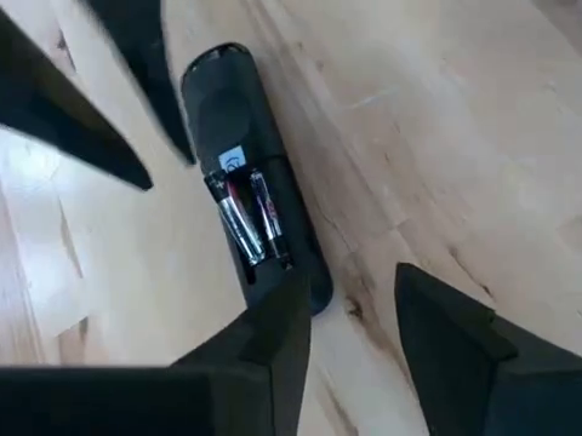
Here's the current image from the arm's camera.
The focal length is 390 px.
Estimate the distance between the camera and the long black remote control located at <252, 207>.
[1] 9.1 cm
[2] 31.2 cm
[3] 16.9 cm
3
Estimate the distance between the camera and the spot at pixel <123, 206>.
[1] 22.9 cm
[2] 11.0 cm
1
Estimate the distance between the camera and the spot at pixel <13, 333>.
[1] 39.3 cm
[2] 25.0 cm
2
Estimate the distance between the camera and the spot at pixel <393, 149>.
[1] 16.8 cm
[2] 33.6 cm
1
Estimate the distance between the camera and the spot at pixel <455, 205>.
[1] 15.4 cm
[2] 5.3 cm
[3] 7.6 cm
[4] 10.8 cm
1
